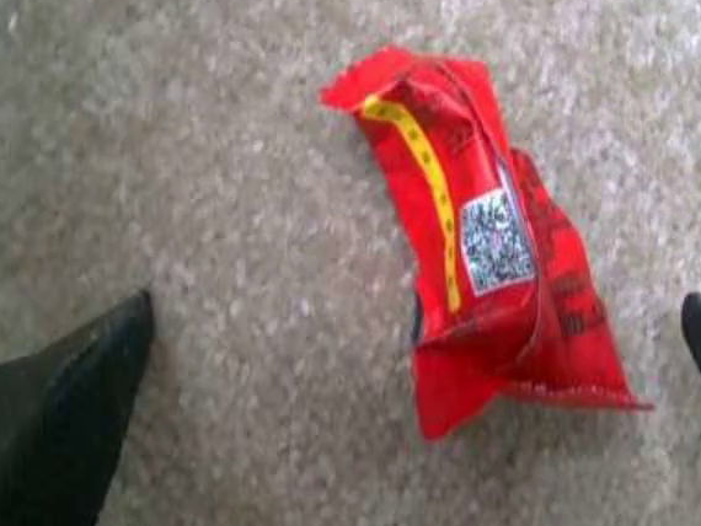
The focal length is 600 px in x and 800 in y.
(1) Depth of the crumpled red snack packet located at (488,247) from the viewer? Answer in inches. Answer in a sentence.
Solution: The z-distance from the camera to the crumpled red snack packet located at (488,247) is 4 inches.
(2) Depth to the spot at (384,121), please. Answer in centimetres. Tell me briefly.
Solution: The spot at (384,121) sits 11 centimetres from the camera.
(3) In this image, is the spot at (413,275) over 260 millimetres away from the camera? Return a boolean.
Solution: false
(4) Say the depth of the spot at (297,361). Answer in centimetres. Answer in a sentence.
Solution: The estimated depth of the spot at (297,361) from the camera is 12 centimetres.
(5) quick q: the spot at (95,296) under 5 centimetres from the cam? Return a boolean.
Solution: false
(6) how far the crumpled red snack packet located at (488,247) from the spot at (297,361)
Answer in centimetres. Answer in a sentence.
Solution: As the crow flies, the crumpled red snack packet located at (488,247) to the spot at (297,361) is 4 centimetres.
